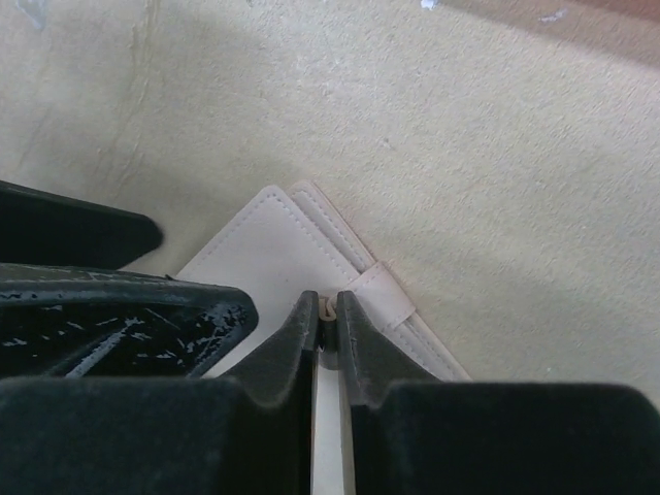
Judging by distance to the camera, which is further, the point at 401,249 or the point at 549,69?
the point at 401,249

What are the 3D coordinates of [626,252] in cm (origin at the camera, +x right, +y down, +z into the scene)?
(9.5, 0.1, 14.1)

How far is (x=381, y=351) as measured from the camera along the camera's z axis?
0.09 m

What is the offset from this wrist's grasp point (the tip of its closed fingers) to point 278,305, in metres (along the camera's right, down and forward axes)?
(-0.019, 0.005, 0.023)

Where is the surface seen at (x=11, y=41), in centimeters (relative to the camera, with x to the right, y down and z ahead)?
(-12.8, -8.3, 18.1)

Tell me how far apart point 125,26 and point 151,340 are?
12.7cm

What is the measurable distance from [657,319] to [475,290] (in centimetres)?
5.8

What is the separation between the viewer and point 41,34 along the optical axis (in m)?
0.18

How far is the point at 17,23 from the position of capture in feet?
0.58

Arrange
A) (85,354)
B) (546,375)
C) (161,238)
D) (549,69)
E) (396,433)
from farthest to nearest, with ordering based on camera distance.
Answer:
(161,238) → (546,375) → (549,69) → (85,354) → (396,433)

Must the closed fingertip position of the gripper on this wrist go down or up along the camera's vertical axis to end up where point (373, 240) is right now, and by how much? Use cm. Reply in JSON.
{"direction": "up", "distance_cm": 2.0}

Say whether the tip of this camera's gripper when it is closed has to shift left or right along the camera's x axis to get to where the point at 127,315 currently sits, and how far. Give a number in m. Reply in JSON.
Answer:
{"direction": "left", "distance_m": 0.043}

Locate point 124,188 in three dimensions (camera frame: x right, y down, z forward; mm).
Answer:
(-84, -24, 183)

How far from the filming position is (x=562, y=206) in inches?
5.63

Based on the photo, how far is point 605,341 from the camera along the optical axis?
0.488 ft

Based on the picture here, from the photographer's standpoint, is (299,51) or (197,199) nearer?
(299,51)

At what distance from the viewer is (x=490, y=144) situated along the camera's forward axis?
5.70 inches

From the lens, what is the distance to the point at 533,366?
0.16 meters

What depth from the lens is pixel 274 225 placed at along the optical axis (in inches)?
6.54

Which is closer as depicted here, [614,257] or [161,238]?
[614,257]

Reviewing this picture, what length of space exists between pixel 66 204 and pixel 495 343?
15.8 centimetres

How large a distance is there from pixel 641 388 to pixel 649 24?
115 millimetres

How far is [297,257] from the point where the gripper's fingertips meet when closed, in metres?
0.03

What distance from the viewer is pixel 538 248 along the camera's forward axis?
0.15 metres

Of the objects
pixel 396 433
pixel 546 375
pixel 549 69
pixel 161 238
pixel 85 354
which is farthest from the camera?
pixel 161 238

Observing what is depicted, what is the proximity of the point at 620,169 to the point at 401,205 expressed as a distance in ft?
0.22

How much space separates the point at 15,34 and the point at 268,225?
129mm
